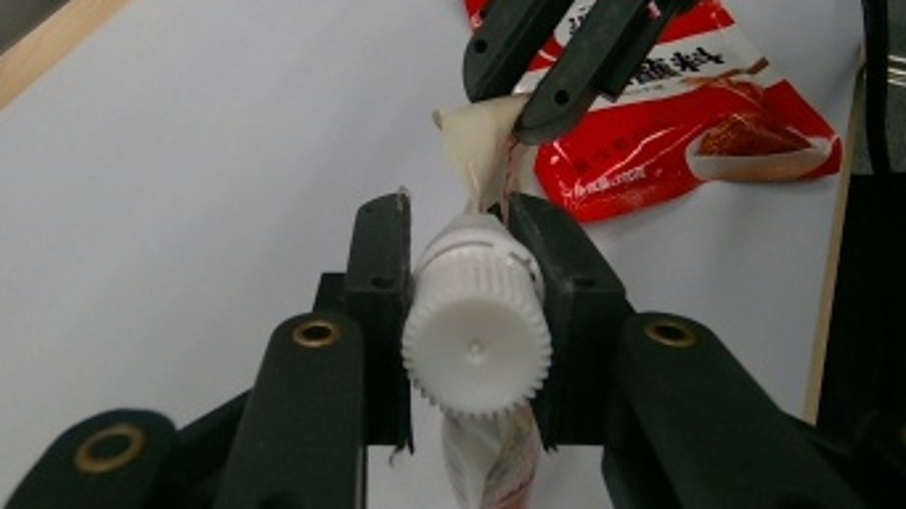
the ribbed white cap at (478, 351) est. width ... 2 centimetres.
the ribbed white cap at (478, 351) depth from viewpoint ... 8 centimetres.
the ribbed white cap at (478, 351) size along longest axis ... 3 centimetres.
